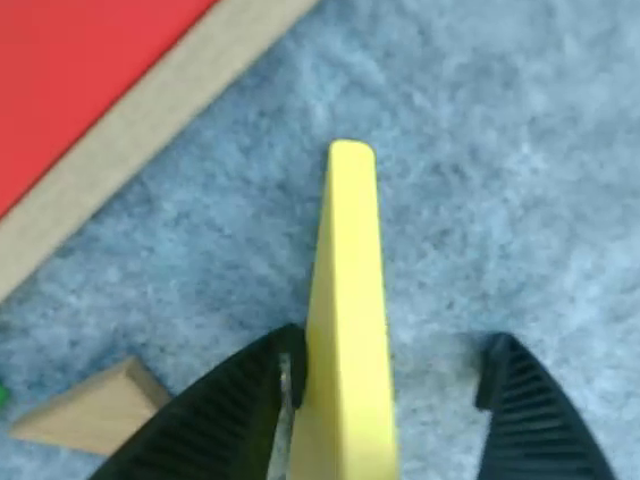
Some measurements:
The range from the camera to the spot at 480,115 is 0.10 m.
Relative to the camera, the yellow wooden tile located at 345,302 sits at a depth of 0.09 m.
The nearer to the camera, of the spot at 522,396 and the spot at 97,447, is the spot at 522,396.
The z-distance from the camera to the spot at 615,177 is 0.10 m.
